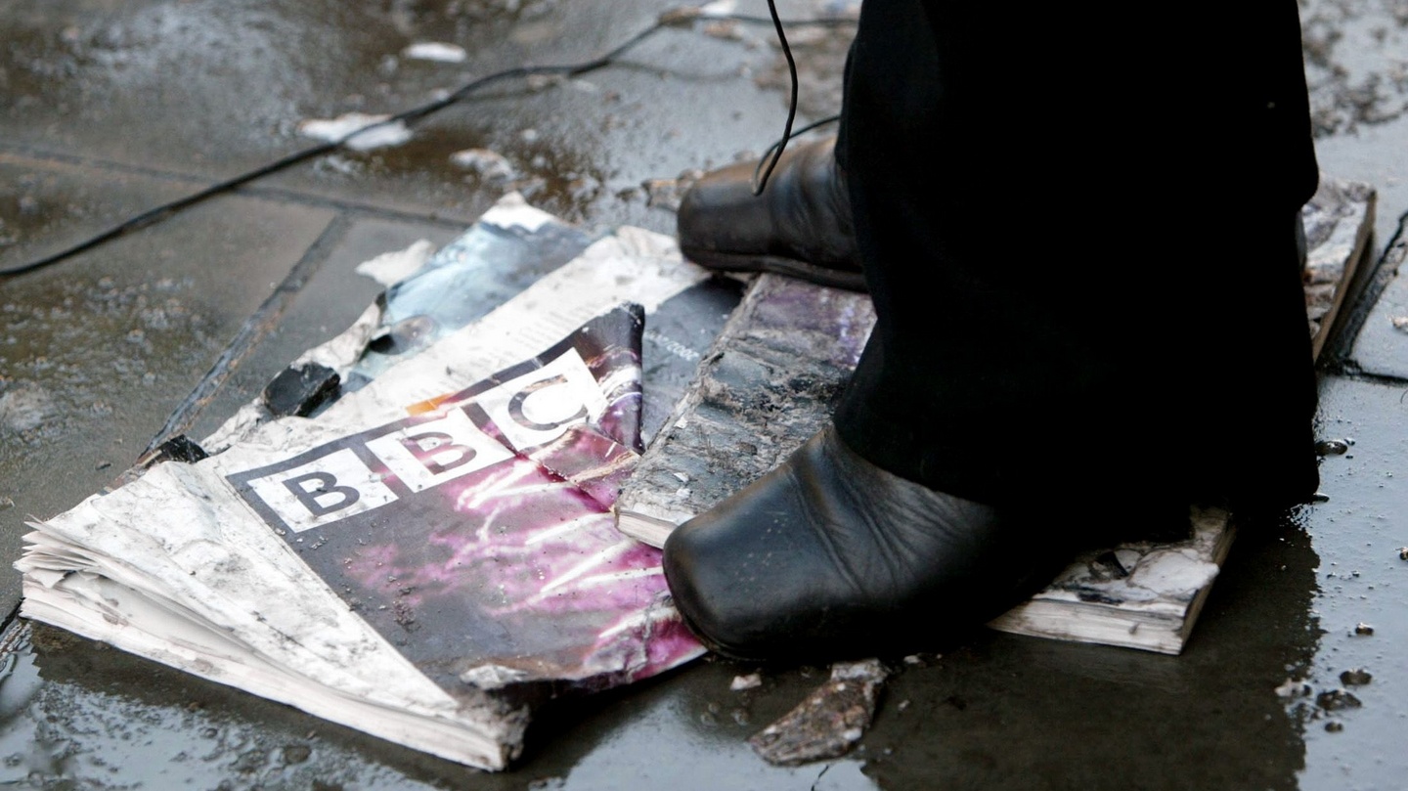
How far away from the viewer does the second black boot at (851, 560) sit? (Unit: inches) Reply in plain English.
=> Looks like 36.2 in.
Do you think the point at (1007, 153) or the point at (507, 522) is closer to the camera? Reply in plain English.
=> The point at (1007, 153) is closest.
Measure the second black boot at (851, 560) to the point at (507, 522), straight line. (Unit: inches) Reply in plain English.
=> It's about 8.1 in.
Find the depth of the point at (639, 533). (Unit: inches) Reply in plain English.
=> 39.0 in from the camera.
